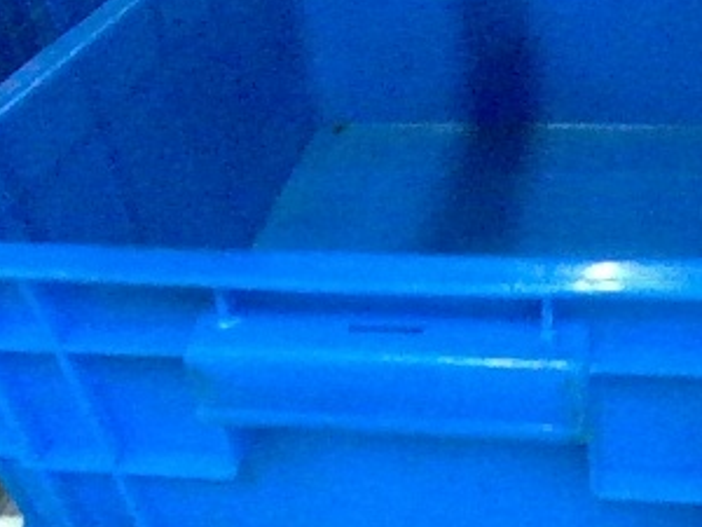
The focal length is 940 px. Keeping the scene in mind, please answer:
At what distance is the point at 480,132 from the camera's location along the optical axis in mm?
649

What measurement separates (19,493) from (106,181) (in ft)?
0.444

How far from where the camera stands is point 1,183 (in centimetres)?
34.4

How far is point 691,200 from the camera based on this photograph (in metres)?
0.548

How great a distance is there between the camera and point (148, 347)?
0.264 meters

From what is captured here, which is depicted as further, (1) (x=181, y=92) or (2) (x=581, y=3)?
(2) (x=581, y=3)

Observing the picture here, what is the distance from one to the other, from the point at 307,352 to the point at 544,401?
0.061 meters

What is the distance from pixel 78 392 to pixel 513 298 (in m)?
0.131

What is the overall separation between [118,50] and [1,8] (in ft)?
0.957

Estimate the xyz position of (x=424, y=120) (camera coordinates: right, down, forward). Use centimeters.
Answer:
(5.3, -9.8, 66.3)

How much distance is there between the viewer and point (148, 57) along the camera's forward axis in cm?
44.8

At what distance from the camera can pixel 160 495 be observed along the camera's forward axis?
30.9cm

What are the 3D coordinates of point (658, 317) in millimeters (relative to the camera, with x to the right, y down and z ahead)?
(76, 13, 223)

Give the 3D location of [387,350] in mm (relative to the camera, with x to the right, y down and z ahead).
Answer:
(9, 22, 235)

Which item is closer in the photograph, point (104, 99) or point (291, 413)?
point (291, 413)

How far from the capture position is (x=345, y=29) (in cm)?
64.0

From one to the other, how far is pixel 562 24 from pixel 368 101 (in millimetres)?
142

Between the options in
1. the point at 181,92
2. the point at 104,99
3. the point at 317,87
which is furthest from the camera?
the point at 317,87

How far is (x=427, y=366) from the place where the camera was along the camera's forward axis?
232 millimetres

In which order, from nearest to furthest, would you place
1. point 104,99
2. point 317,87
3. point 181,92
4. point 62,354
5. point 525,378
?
point 525,378 < point 62,354 < point 104,99 < point 181,92 < point 317,87

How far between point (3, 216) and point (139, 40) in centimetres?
12.7

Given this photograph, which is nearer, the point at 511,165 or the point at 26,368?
the point at 26,368

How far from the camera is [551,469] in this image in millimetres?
262
